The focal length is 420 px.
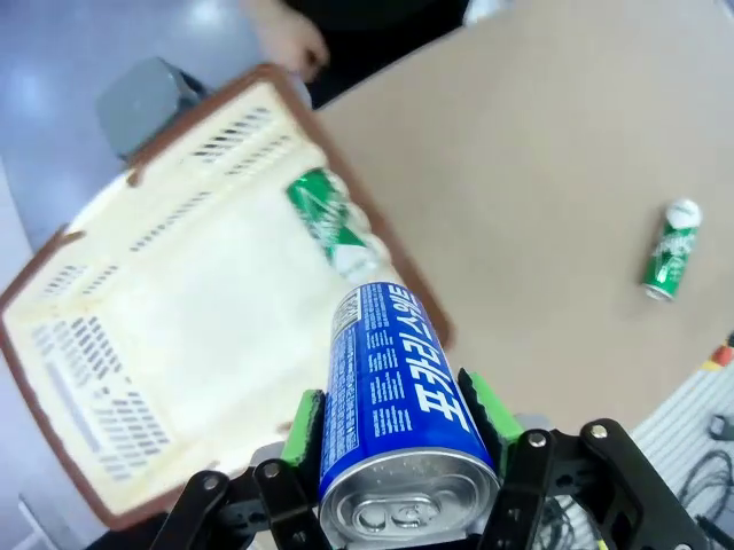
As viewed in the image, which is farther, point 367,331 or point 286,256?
point 286,256

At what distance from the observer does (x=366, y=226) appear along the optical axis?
0.290 meters

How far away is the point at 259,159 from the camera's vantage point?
0.437 metres

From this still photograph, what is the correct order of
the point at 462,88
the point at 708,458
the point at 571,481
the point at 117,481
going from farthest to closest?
the point at 708,458 → the point at 462,88 → the point at 117,481 → the point at 571,481

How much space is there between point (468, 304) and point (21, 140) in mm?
1849

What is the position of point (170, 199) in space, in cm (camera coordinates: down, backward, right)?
(-8.3, -38.1, -19.9)

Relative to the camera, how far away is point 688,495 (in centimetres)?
61.6

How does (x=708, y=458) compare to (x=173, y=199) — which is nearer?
(x=173, y=199)

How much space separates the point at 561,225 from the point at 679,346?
0.267 meters

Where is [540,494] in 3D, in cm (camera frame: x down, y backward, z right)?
(4.6, -7.7, 3.7)

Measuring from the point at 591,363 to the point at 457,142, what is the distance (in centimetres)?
33.3

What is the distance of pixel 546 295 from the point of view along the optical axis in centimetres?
48.4

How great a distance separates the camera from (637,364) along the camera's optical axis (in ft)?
1.582

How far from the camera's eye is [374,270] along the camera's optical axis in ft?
1.435

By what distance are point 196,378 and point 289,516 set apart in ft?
1.529

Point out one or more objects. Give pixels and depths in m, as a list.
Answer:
- green can [327, 218]: 0.434 m

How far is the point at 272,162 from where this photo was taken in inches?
18.45

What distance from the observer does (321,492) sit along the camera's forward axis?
3.81 inches
